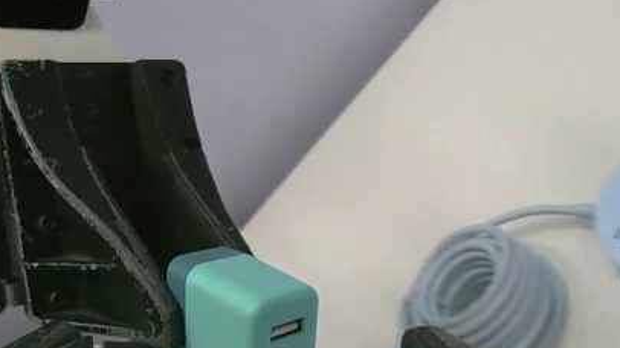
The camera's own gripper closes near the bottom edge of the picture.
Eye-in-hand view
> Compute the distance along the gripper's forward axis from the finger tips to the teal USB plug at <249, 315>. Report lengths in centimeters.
0.7 centimetres
